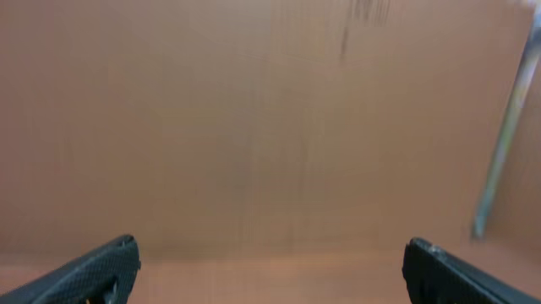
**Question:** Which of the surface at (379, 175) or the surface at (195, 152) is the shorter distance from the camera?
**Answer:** the surface at (195, 152)

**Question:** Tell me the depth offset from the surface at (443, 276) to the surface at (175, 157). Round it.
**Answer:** 21 inches

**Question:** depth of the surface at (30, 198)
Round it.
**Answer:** 22 inches

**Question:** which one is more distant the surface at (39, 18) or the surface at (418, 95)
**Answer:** the surface at (418, 95)

